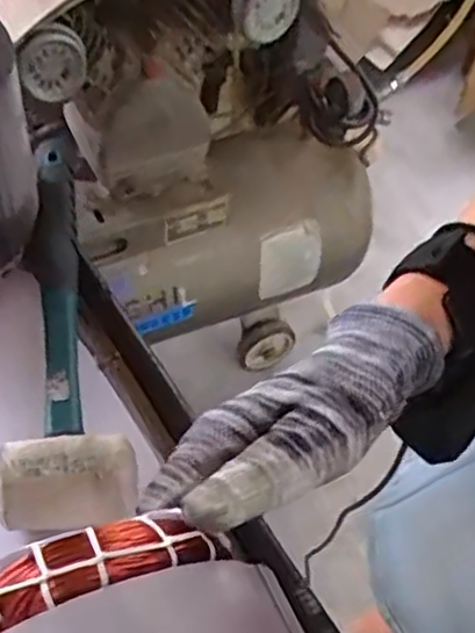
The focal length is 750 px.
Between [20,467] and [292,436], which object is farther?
[20,467]

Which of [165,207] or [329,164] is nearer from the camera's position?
[165,207]

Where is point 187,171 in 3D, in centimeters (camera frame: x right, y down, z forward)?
(-7.4, -19.8, 112.0)

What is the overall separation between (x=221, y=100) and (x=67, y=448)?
1.228 meters

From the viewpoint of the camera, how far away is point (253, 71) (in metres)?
1.541

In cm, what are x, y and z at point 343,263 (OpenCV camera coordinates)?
(17.8, -8.4, 136.7)

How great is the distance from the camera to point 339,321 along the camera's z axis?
33.7cm

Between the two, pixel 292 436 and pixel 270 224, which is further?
pixel 270 224

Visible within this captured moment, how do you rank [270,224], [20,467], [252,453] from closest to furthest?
[252,453]
[20,467]
[270,224]

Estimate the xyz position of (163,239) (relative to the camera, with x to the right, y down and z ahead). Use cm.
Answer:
(-11.1, -10.7, 113.9)

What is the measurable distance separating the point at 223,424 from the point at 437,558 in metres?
0.318

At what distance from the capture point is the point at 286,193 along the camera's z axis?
132.8 cm

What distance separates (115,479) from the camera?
370 mm

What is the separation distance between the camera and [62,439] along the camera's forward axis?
38.2 cm

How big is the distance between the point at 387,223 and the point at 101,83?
3.779ft

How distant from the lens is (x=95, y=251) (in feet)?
3.553

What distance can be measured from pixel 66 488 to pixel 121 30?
747mm

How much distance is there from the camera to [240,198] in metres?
1.243

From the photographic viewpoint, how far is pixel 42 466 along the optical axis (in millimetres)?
361

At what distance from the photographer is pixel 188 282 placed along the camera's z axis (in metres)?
1.208

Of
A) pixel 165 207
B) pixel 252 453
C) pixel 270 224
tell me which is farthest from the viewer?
pixel 270 224

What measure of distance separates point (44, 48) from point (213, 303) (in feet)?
1.704

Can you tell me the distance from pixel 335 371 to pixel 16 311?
10.05 inches
